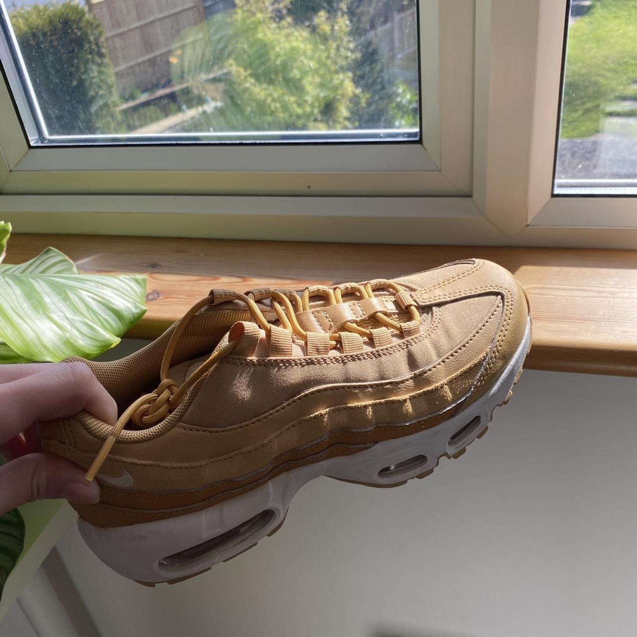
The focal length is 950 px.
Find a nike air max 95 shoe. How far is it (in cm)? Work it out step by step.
Location: (288, 408)
Endpoints: (78, 507), (525, 305)
Apparent size = sqrt((525 - 78)^2 + (507 - 305)^2) = 491 px
Actual size ≈ 26.1 cm
Distance from the camera = focal length * actual size / apparent size = 950 * 26.1 / 491 = 50.5 cm
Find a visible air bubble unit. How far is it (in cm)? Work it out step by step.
Location: (219, 542)
Endpoints: (164, 568), (275, 515)
Apparent size = sqrt((275 - 164)^2 + (568 - 515)^2) = 123 px
Actual size ≈ 6.6 cm
Distance from the camera = focal length * actual size / apparent size = 950 * 6.6 / 123 = 51.0 cm
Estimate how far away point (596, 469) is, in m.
0.588
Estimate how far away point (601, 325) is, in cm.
56.0
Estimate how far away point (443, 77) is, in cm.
61.8
